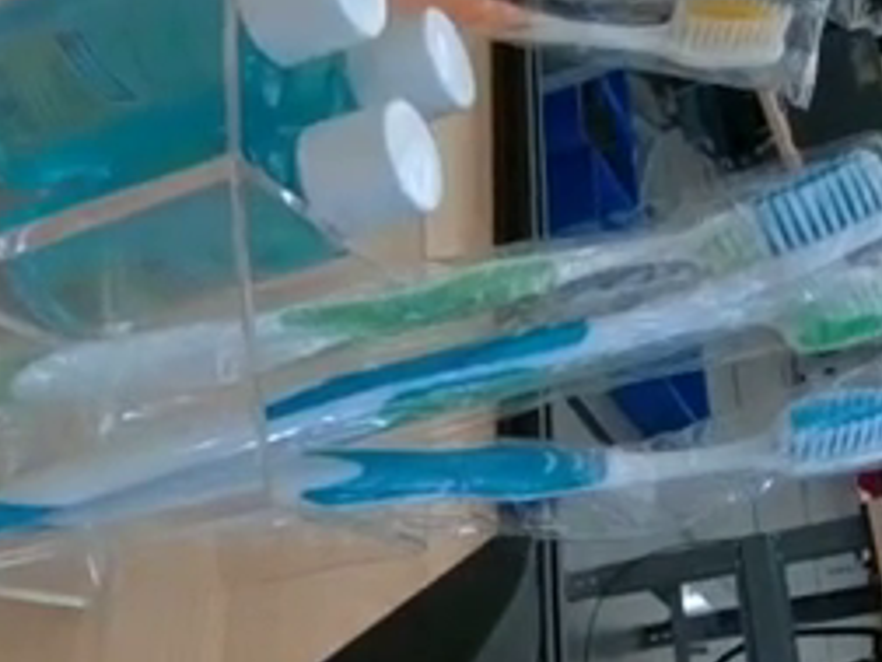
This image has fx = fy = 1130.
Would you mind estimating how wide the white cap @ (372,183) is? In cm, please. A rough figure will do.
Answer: 3
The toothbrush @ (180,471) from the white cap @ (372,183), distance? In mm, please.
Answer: 62
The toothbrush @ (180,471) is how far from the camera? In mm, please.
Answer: 197
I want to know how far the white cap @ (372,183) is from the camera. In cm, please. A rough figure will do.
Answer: 21
